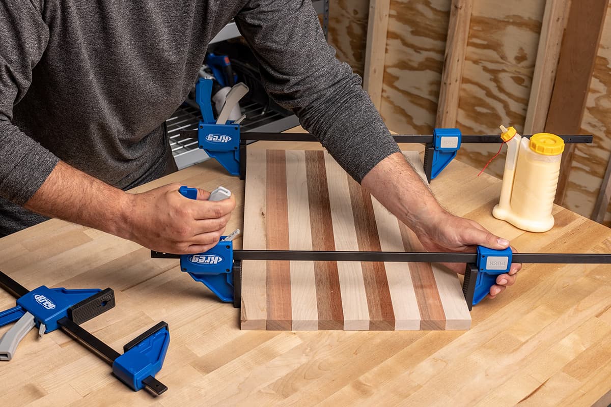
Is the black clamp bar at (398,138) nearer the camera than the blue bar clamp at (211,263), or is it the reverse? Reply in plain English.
The nearer one is the blue bar clamp.

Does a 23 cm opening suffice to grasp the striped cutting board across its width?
No

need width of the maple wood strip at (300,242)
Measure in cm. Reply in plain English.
About 3 cm across.

